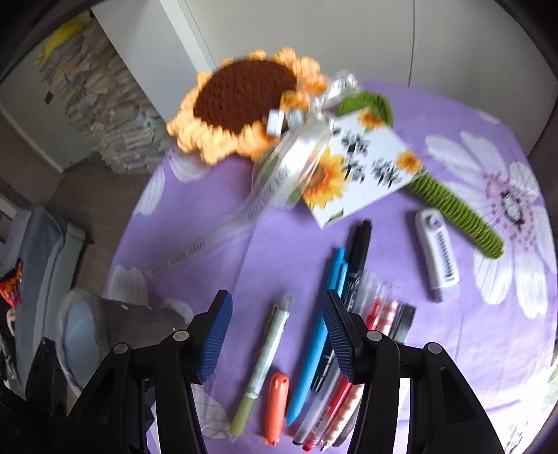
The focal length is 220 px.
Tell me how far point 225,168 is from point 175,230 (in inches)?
3.50

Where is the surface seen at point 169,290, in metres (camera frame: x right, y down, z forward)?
(-0.103, 0.049, 0.183)

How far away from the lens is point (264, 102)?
189 mm

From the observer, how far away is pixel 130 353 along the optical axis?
0.201ft

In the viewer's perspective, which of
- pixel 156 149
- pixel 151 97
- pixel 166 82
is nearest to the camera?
pixel 166 82

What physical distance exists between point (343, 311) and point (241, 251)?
4.52 inches

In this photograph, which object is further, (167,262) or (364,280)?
(167,262)

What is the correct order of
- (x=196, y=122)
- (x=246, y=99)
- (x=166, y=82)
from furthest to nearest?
(x=166, y=82)
(x=196, y=122)
(x=246, y=99)

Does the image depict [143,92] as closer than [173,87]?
No

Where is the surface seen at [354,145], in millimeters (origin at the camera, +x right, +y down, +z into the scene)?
(67, -80, 166)

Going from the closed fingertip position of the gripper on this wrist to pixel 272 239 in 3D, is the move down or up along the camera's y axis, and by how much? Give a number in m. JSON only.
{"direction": "up", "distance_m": 0.036}

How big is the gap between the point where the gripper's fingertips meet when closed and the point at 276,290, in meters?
0.035

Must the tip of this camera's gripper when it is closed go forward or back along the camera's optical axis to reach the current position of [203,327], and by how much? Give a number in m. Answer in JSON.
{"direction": "back", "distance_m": 0.047}

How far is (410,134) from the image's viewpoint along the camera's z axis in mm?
196

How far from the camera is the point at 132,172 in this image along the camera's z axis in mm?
1165

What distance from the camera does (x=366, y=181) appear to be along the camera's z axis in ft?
0.508

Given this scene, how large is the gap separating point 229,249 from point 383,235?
0.133 meters

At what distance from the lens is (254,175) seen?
7.12 inches

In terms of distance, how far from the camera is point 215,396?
137 mm

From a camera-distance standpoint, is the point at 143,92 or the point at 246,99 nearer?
the point at 246,99

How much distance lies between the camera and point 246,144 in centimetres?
19.9

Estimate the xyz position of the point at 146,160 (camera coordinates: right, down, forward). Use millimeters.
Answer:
(-754, -453, 1013)

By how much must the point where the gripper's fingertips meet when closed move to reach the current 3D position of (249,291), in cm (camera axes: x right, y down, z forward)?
(-2.3, 0.6, 3.8)

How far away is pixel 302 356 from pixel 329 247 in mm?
87

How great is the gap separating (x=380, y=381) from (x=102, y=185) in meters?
1.939

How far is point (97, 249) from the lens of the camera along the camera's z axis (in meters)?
0.982

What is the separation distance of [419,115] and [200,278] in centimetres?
32.9
